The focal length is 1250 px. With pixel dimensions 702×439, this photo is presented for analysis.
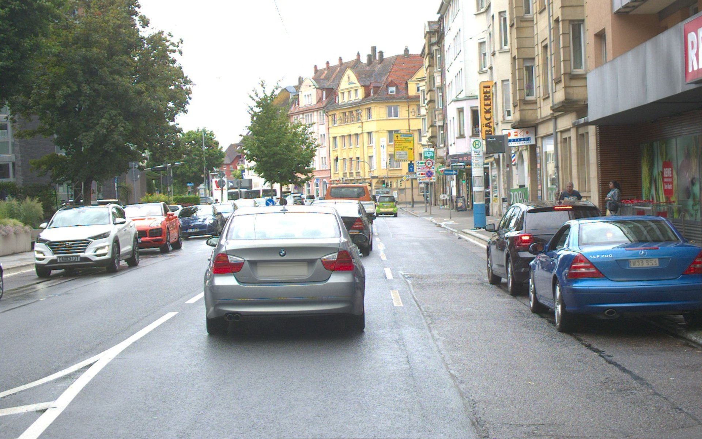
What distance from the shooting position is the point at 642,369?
1127cm

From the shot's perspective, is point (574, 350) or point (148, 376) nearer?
point (148, 376)

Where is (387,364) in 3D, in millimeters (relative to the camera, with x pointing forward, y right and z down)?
(11618, 360, 1380)

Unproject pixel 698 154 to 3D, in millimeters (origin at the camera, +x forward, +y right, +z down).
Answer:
(31006, 8667, -1476)

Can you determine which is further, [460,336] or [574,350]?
[460,336]

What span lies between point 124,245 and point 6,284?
24.0 feet

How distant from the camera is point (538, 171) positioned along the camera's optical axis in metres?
53.6

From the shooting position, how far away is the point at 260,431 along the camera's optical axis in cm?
836

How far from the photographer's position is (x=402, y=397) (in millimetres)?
9599

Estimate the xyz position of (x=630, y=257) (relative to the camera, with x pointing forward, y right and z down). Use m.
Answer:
(13.43, 3.02, 0.46)

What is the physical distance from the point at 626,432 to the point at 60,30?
50.3 m

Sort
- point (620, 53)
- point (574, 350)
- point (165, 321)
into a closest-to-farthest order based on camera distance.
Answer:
1. point (574, 350)
2. point (165, 321)
3. point (620, 53)

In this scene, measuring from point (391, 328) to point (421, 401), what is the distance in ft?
15.7

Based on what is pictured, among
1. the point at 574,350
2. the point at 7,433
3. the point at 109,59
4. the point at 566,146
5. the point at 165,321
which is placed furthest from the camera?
the point at 109,59

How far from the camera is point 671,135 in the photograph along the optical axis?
111ft

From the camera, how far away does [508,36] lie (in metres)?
58.1

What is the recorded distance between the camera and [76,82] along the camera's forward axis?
57522 millimetres

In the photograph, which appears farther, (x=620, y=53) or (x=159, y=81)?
(x=159, y=81)

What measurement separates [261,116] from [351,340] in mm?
47195

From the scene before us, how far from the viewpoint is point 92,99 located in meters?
56.6

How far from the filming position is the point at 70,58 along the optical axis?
194 feet

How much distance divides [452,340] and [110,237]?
1681 centimetres

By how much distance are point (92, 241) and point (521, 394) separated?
19996mm
